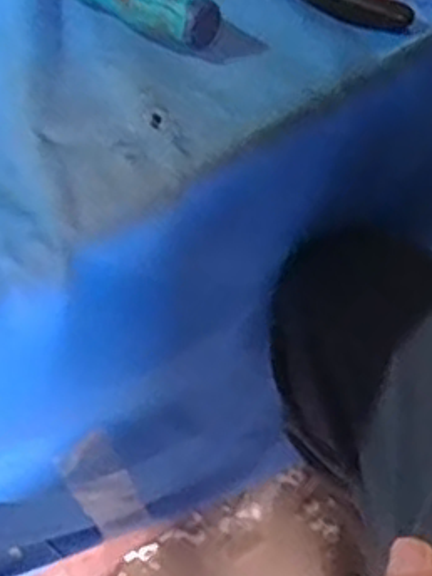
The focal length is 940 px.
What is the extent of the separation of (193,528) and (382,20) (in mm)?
658

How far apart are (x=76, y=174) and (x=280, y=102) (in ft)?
0.351

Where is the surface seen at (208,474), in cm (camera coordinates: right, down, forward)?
(-0.6, 14.9, 75.7)

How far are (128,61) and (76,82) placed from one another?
0.094 ft

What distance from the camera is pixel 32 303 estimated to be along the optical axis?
428 millimetres

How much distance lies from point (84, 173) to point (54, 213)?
0.084ft

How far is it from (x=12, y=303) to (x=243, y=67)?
0.546 ft

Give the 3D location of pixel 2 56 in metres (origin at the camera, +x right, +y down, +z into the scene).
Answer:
(-0.110, -0.119, 0.484)

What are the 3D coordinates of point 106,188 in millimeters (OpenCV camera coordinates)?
(-51, -47, 439)

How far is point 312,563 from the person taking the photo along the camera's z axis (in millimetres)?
965

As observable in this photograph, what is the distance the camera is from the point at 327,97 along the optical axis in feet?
1.549

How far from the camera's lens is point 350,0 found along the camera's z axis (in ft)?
1.582

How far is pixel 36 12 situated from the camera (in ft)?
1.630

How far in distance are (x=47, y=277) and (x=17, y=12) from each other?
0.536ft

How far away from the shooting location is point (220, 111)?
460 millimetres

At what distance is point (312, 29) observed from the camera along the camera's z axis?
1.593ft

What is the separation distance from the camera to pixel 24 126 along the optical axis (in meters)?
0.455

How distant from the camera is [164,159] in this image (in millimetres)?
448
